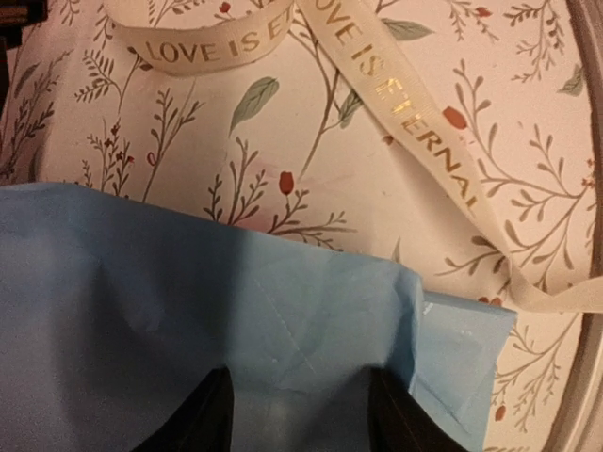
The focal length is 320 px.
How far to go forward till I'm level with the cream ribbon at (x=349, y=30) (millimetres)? Approx. 74 mm
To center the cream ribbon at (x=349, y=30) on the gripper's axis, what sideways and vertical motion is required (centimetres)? 2.0 cm to the right, then 10.8 cm up
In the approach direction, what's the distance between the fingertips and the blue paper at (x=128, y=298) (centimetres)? Approx. 2.0 cm
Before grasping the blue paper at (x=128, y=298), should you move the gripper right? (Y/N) N
